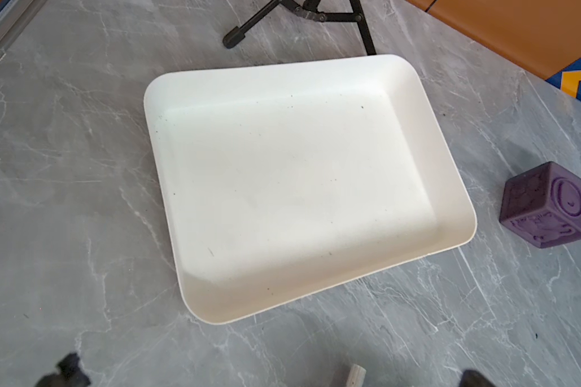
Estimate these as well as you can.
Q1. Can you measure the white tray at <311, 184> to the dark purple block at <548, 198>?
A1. Close to 23cm.

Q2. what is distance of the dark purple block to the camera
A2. I'd estimate 37cm.

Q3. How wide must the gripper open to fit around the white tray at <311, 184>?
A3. I'd put it at 19cm.

